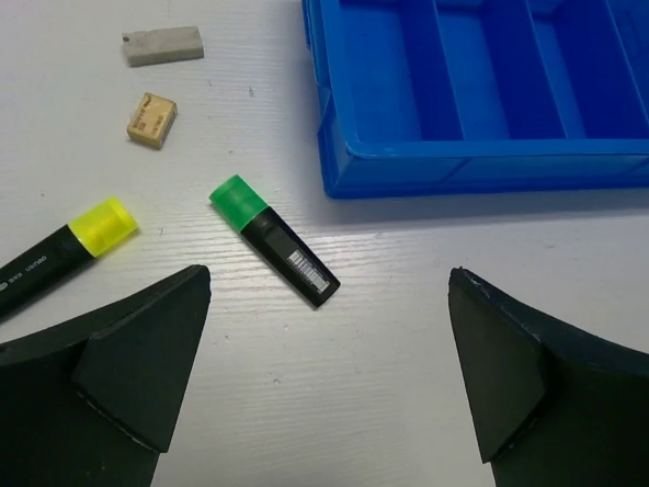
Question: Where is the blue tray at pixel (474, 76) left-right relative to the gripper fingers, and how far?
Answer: 4.7 in right

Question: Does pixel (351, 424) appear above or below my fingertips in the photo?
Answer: below

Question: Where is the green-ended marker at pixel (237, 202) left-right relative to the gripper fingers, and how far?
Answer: 2.5 in left

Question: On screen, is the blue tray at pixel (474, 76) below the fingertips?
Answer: no

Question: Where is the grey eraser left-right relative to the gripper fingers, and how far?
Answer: 4.9 in left

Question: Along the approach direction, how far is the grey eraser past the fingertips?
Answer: 8.7 in

